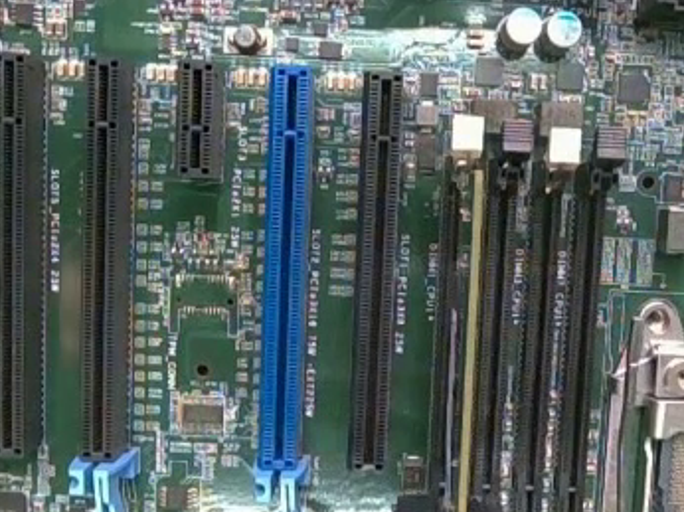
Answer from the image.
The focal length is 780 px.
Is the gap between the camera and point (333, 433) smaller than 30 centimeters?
Yes.
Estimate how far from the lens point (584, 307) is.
About 17.8 centimeters.
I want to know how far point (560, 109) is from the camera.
About 17.6 centimeters.
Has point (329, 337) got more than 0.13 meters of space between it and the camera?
Yes.
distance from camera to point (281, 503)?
About 17.5 centimeters.
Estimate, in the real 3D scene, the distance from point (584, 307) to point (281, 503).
About 8.3 centimeters.
